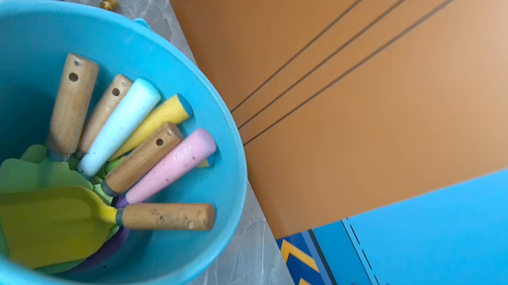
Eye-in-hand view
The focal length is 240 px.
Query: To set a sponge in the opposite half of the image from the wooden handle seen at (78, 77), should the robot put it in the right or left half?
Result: right
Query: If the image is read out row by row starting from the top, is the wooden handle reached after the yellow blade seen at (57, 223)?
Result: no
